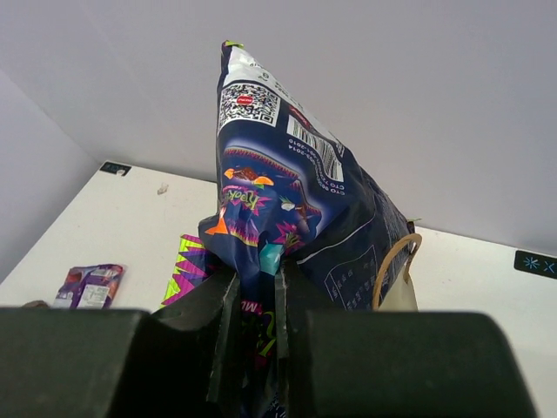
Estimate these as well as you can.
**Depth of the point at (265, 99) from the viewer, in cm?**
15.3 cm

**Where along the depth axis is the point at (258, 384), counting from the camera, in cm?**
11.0 cm

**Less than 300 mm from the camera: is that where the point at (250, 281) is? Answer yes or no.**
yes

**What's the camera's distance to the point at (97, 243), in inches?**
30.7 in

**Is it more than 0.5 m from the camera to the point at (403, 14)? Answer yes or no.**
no

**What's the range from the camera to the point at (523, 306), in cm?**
46.6 cm

